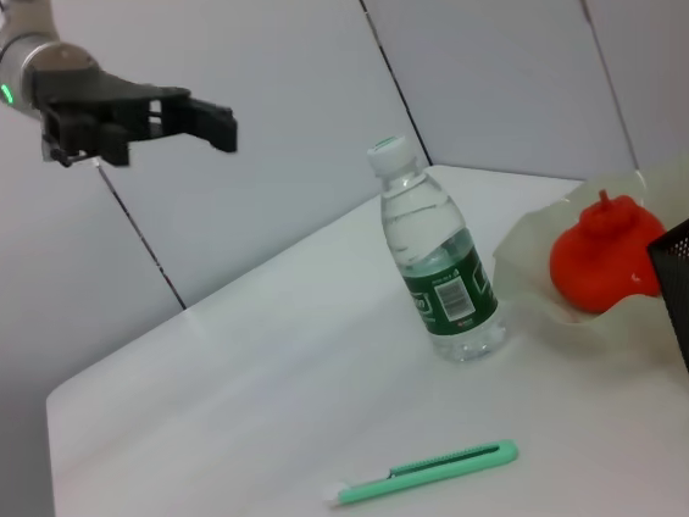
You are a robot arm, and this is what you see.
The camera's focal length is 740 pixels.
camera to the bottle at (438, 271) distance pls 535 mm.
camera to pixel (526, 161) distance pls 851 mm.
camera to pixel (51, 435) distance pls 792 mm.
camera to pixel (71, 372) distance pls 940 mm.
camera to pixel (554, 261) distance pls 560 mm.
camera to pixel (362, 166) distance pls 1035 mm.
